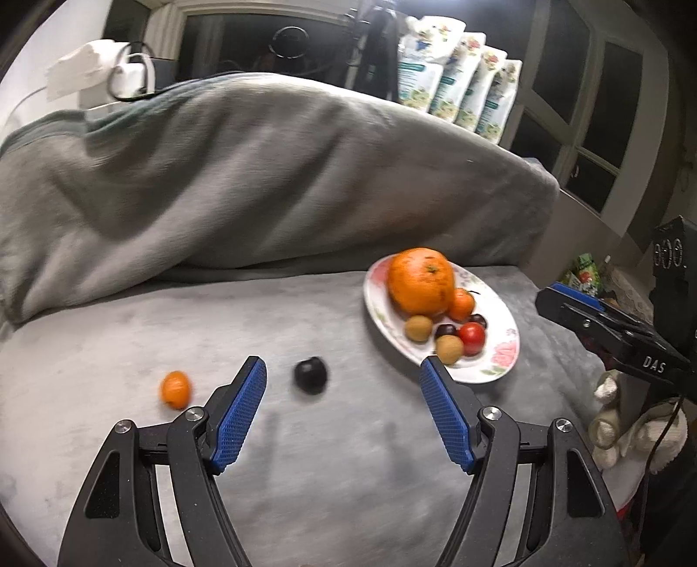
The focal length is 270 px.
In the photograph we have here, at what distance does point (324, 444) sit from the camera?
16.6 cm

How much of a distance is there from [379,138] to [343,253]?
0.14m

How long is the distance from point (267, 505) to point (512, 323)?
0.968ft

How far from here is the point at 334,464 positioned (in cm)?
15.5

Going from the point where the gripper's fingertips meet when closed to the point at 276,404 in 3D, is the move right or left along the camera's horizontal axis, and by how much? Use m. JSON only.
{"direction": "left", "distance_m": 0.049}

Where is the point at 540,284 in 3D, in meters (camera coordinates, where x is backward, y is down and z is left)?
(-0.583, -0.016, -0.534)

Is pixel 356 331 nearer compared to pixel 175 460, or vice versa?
pixel 175 460

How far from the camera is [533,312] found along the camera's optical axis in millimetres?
342

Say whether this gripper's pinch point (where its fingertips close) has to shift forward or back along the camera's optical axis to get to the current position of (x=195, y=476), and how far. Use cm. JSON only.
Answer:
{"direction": "back", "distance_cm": 8.2}

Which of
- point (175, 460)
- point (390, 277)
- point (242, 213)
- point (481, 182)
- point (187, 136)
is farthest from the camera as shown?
point (481, 182)

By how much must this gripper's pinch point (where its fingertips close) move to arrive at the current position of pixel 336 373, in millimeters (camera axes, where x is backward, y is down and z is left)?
(-82, 33, 6)

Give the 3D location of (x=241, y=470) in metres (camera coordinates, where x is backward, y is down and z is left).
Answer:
(-0.137, 0.118, 0.066)

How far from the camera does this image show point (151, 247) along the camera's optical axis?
0.20 metres

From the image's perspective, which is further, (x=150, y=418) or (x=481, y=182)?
(x=481, y=182)

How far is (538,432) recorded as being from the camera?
6.3 cm

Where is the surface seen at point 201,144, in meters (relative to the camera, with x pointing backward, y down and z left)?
(-0.177, -0.122, 0.119)

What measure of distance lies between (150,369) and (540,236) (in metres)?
0.63

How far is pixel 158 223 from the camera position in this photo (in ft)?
0.65

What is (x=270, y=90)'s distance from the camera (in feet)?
0.56

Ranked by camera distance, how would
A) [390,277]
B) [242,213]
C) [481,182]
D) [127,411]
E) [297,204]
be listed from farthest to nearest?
1. [481,182]
2. [390,277]
3. [297,204]
4. [242,213]
5. [127,411]

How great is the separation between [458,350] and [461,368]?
0.02 m

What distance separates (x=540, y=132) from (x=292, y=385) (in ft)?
6.05

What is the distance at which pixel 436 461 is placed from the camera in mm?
166

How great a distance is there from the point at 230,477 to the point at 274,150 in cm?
24.7

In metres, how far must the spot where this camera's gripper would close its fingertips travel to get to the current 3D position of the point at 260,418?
0.09

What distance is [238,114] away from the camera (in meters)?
0.17
